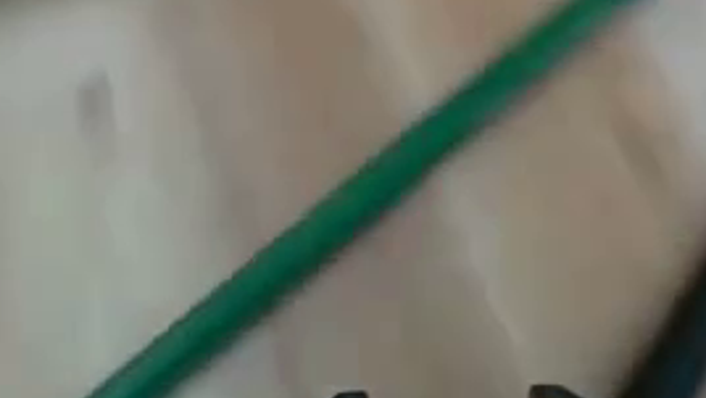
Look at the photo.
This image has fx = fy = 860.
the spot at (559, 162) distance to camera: 0.151 m
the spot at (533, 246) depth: 0.144 m
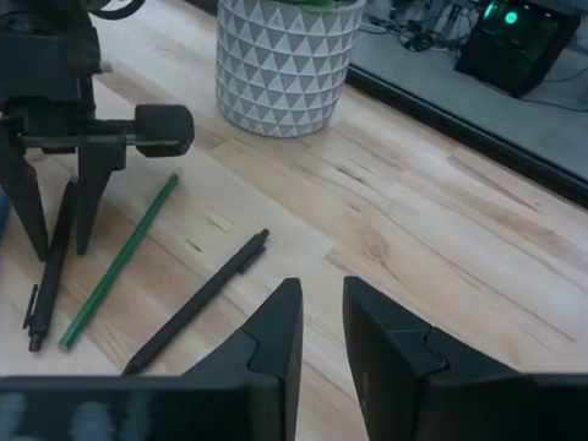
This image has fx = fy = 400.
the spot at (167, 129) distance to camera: 0.275 m
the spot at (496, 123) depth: 2.289 m
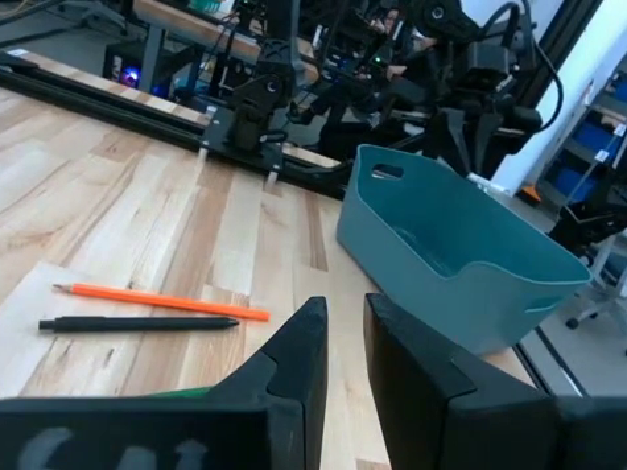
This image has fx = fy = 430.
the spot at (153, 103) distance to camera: 0.721 m
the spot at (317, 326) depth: 0.084 m
